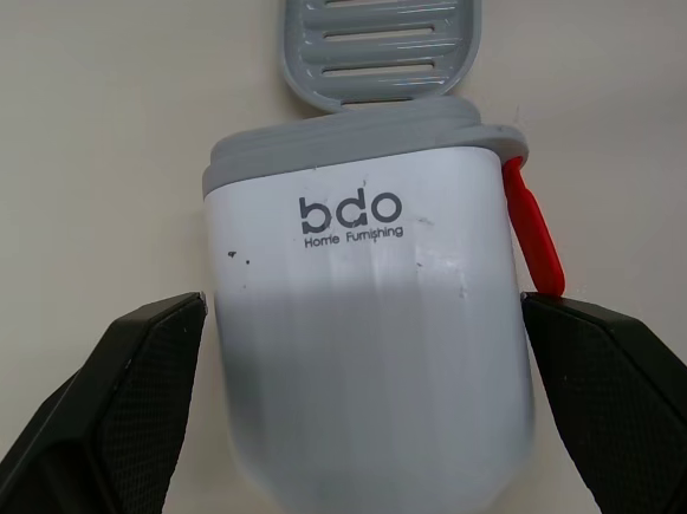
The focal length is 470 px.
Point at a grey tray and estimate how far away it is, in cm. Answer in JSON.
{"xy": [401, 50], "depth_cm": 13.0}
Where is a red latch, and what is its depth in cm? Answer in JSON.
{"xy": [525, 213], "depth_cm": 10.1}
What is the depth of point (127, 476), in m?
0.06
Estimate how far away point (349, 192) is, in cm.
8.8
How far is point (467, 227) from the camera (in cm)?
8.7
